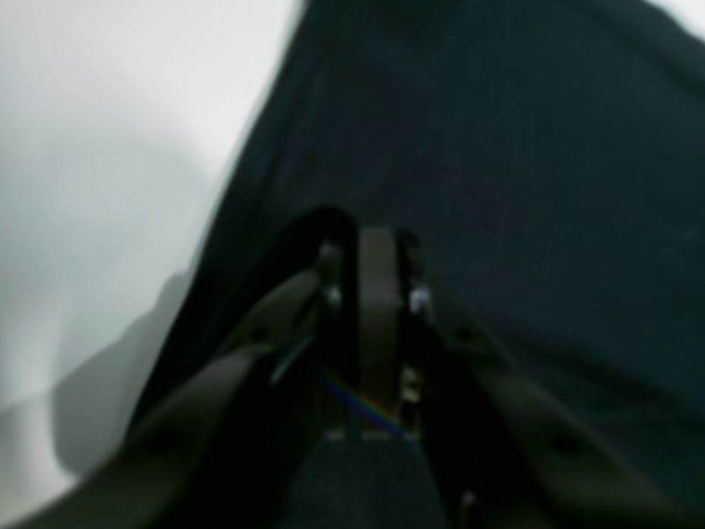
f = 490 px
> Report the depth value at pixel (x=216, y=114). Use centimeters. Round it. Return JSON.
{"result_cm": 17}
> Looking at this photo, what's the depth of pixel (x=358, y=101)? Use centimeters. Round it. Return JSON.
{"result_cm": 20}
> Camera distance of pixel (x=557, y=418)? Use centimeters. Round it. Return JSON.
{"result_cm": 6}
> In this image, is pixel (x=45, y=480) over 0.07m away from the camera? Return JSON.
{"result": true}
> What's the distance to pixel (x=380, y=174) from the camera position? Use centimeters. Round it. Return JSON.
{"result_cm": 20}
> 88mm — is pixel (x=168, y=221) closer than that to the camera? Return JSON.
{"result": false}
